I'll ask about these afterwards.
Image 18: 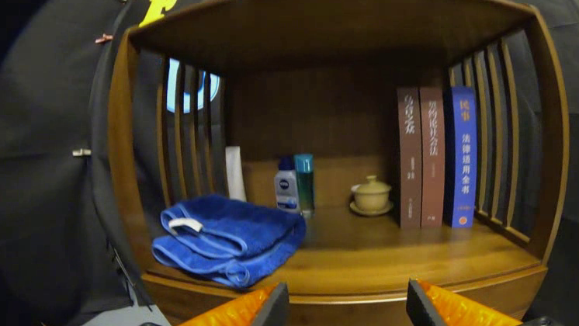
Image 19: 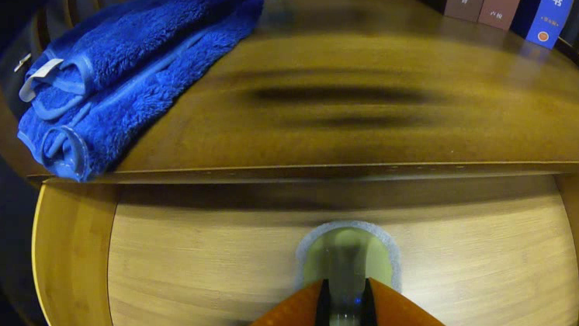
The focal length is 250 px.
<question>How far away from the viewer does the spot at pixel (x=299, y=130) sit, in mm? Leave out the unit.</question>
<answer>94</answer>
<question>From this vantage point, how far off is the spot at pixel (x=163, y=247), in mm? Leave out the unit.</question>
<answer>207</answer>
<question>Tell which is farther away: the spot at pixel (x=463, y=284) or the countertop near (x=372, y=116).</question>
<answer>spot at pixel (x=463, y=284)</answer>
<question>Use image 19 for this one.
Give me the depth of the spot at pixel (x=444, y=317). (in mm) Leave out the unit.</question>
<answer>128</answer>
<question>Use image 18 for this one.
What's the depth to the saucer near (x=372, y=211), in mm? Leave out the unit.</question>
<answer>460</answer>
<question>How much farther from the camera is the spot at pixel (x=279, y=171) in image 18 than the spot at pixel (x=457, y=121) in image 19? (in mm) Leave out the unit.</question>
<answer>464</answer>
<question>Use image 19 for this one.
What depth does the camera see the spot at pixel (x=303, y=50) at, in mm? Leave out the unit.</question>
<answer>134</answer>
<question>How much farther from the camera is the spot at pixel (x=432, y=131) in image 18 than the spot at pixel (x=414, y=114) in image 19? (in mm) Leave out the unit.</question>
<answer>267</answer>
